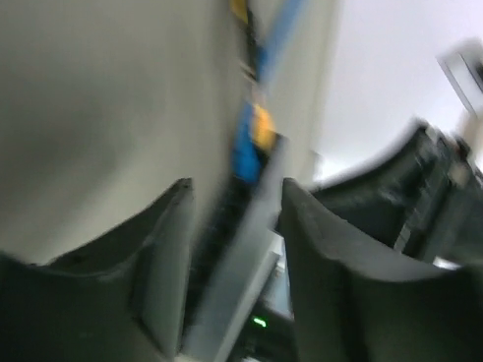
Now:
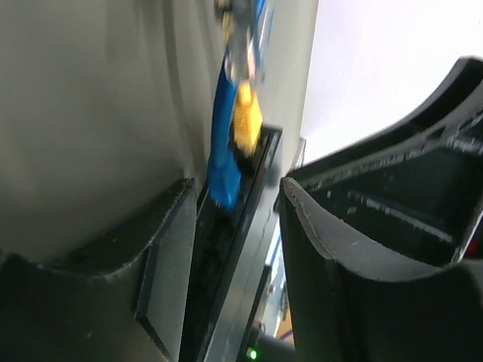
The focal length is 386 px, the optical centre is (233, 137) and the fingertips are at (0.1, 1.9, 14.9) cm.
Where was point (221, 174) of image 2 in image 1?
[239, 156]
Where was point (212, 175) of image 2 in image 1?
[233, 156]
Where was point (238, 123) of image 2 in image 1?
[252, 127]
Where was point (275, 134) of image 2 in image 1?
[284, 141]
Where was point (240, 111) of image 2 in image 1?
[254, 120]
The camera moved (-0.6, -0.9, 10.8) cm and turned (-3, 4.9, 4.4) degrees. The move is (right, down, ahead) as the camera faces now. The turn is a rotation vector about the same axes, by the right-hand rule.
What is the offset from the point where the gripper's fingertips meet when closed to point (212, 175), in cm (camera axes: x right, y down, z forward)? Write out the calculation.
Same point in image 1: (233, 156)
Lens distortion: too large to triangulate
Estimated depth: about 14.9 cm
Right of the camera = (x - centre x) * depth / focal length = (212 - 233) * 14.9 / 386 = -0.8 cm
Down from the camera = (y - centre y) * depth / focal length = (175 - 137) * 14.9 / 386 = 1.5 cm
From the fingertips = (right, down, depth) - fingertips = (-0.8, 1.5, 14.9) - (0.1, 1.9, 14.9) = (-0.9, -0.4, 0.0) cm
Is that point where the fingertips would close? yes
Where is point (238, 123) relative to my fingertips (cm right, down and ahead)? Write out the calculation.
Same point in image 1: (252, 127)
Lens distortion: too large to triangulate
Estimated depth: about 15.6 cm
Right of the camera = (x - centre x) * depth / focal length = (238 - 233) * 15.6 / 386 = 0.2 cm
Down from the camera = (y - centre y) * depth / focal length = (123 - 137) * 15.6 / 386 = -0.6 cm
From the fingertips = (right, down, depth) - fingertips = (0.2, -0.6, 15.6) - (0.1, 1.9, 14.9) = (0.1, -2.5, 0.7) cm
Is that point where the fingertips would close? no
